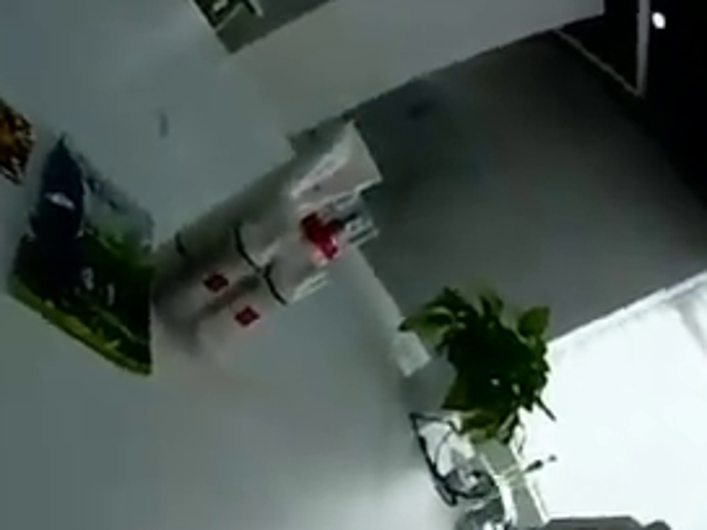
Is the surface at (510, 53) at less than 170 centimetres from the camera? no
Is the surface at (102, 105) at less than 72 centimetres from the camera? yes
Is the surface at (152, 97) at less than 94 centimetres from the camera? yes
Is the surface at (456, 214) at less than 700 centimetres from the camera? yes
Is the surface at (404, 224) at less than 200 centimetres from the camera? no
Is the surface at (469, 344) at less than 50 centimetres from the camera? no
